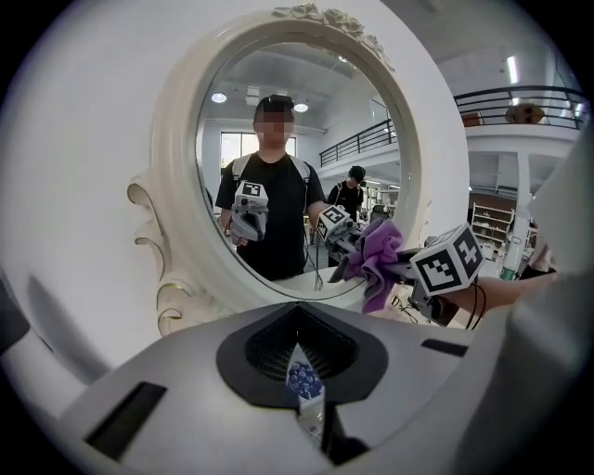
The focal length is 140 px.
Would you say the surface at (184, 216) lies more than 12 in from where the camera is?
no
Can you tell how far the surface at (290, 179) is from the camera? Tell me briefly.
The z-distance from the camera to the surface at (290, 179) is 23.3 in.
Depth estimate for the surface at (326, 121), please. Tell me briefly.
The z-distance from the camera to the surface at (326, 121) is 178.6 in.
